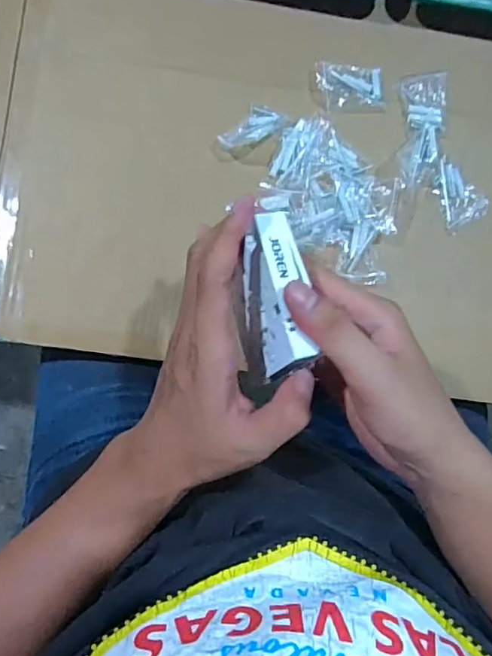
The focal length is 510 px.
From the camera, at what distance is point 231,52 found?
47.8 centimetres

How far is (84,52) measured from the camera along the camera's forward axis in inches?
18.95

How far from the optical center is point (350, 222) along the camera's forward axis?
45.5 centimetres

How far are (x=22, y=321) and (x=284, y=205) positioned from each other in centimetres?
25.5

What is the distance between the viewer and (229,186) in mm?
466

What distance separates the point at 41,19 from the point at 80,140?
0.403ft

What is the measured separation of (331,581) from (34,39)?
0.514 metres

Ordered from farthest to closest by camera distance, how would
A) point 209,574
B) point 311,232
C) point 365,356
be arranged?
1. point 311,232
2. point 209,574
3. point 365,356

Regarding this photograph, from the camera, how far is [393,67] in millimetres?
480

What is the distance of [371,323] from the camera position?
0.964 ft

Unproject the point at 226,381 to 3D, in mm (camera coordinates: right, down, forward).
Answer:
(-11, 30, 287)

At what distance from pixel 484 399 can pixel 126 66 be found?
448mm

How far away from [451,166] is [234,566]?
38.5 cm

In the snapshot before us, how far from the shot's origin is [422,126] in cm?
46.7

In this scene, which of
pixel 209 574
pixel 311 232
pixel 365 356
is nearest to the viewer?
pixel 365 356

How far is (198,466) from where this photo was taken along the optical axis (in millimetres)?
304

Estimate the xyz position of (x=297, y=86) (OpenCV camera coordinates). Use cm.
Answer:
(4.9, -22.9, 48.7)

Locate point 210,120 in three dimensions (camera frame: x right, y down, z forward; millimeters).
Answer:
(-32, -190, 475)

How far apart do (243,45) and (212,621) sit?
1.527 feet

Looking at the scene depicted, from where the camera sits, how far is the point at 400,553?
302mm

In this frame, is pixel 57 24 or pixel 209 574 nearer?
pixel 209 574

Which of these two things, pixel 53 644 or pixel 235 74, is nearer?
pixel 53 644
